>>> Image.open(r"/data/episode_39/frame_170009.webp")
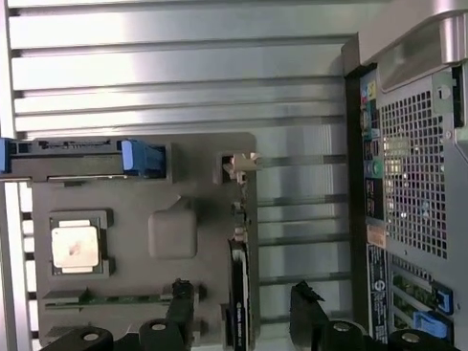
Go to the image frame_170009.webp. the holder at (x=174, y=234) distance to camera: 9 inches.
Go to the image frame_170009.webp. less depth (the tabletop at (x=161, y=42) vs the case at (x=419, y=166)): The case.
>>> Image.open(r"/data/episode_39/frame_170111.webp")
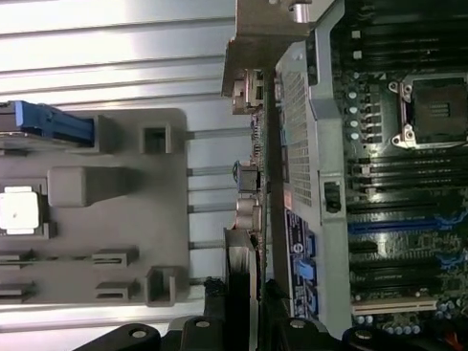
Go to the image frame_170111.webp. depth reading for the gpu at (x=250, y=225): 6 inches.
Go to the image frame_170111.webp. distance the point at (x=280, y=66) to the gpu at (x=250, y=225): 10 inches.
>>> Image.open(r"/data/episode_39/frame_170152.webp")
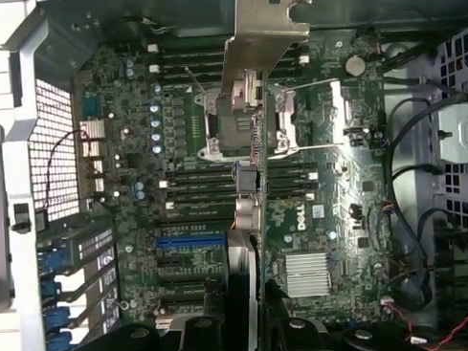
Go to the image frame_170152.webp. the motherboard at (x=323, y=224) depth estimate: 15 inches.
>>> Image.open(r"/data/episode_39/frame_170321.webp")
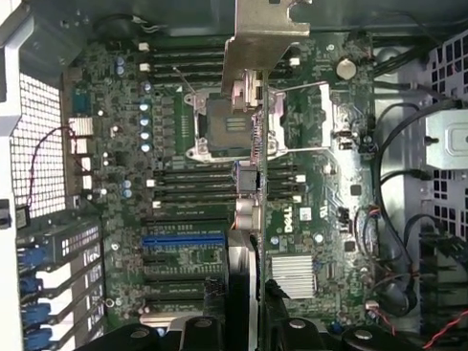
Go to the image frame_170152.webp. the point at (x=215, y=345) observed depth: 4 inches.
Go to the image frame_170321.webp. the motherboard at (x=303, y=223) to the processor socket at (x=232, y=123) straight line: 5 inches.
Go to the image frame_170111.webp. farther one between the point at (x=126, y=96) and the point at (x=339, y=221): The point at (x=126, y=96).
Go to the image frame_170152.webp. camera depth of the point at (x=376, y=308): 15 inches.
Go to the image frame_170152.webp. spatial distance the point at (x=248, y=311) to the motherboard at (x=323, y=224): 11 inches.
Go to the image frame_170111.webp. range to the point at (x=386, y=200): 15 inches.
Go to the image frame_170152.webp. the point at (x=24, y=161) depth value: 9 inches.
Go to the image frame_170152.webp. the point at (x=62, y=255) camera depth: 11 inches.
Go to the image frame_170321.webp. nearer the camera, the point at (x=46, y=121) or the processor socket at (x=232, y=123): The point at (x=46, y=121).
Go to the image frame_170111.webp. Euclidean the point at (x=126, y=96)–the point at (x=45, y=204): 6 inches.
